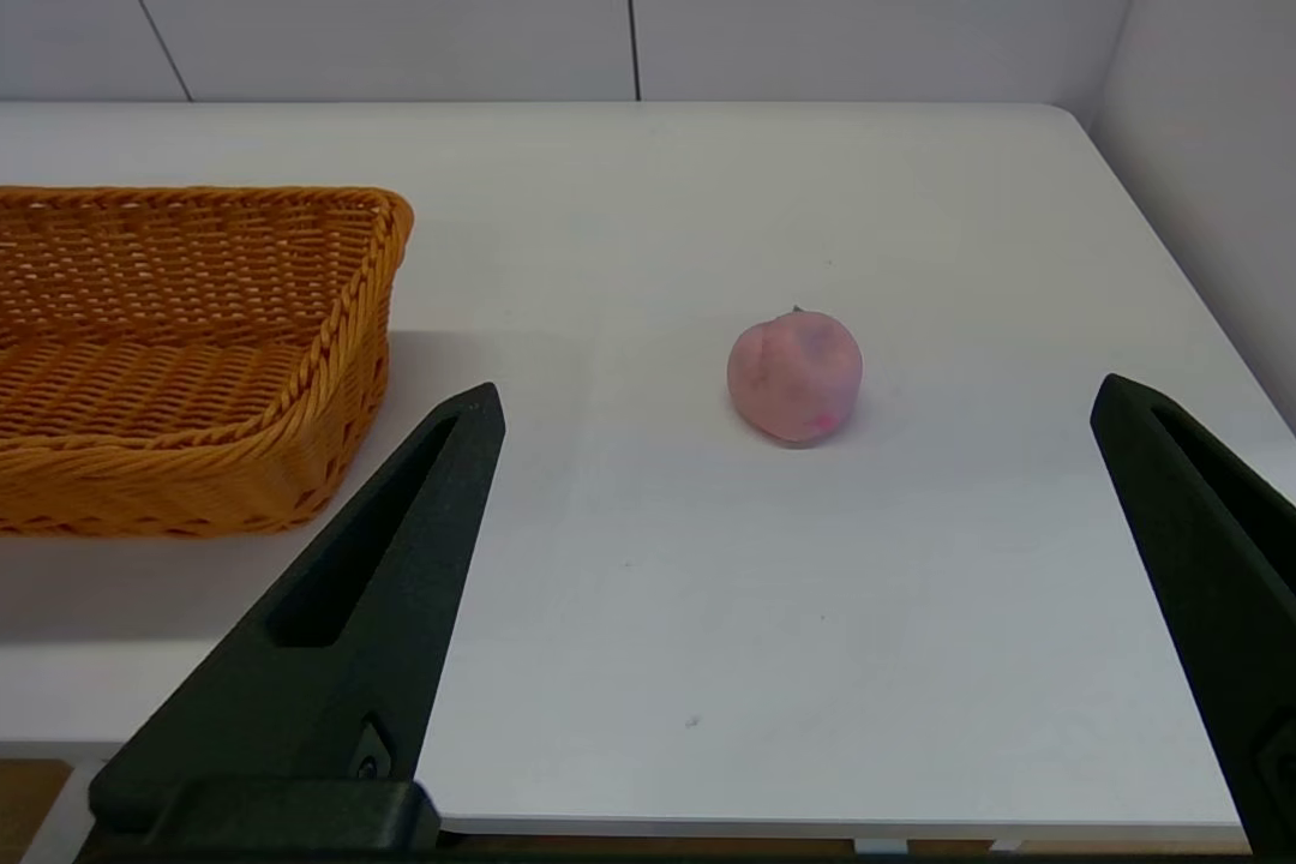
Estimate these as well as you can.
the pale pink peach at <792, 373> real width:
6.6 cm
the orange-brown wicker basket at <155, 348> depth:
44.3 cm
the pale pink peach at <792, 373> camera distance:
36.4 cm
